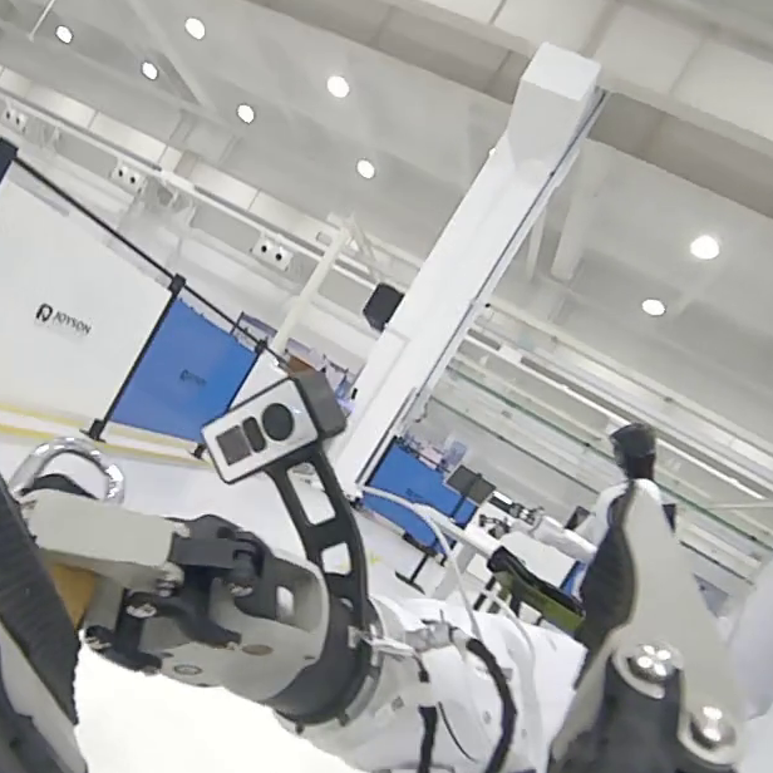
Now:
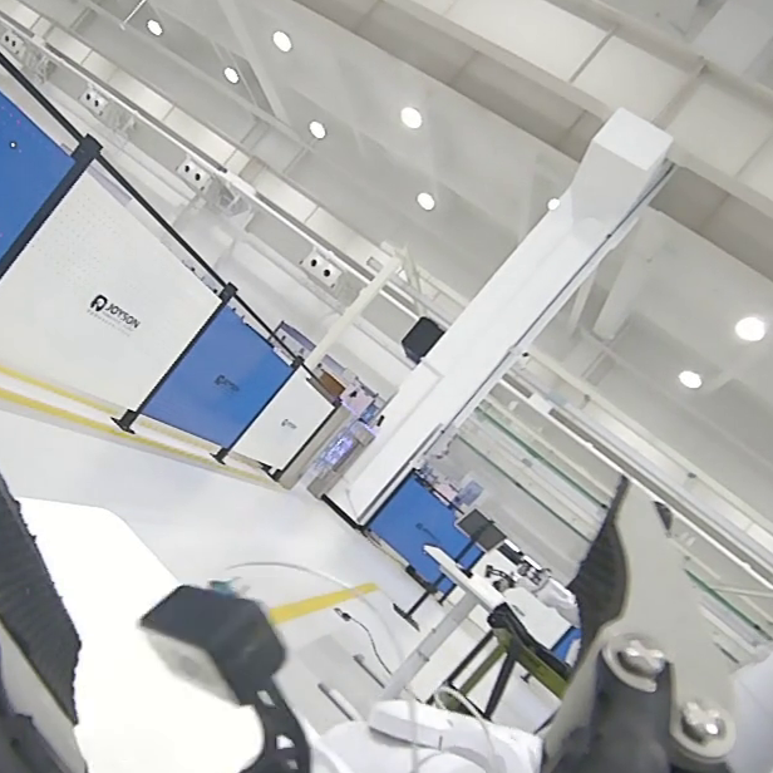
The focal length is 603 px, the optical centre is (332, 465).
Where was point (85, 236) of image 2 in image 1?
[20, 246]
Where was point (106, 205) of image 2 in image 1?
[36, 211]
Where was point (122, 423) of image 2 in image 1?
[91, 433]
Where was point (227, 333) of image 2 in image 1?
[183, 326]
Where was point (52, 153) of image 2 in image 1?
out of view
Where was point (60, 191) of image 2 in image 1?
out of view
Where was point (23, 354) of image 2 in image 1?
out of view
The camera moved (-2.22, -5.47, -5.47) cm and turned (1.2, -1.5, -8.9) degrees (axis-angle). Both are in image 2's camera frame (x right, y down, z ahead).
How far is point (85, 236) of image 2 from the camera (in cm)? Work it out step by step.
Match in image 1: (20, 246)
Lens distortion: small
Corrected for the turn = (20, 246) rotated by (-1.2, 1.5, 8.9) degrees = (78, 219)
Disparity in y = 219 - 236 = -17 px
Pixels from centre = 219 - 465 = -246 px
Depth = (focal length × move down - pixels from centre × move ahead) / disparity = (603 × (-5.47) - (-246) × (-5.47)) / (-17) = (-3298.41 - 1345.62) / (-17) = -4644.03 / (-17) = 273.2 cm
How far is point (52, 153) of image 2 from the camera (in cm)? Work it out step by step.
Match in image 1: out of view, so can't triangulate
Depth ≈ 233.8 cm
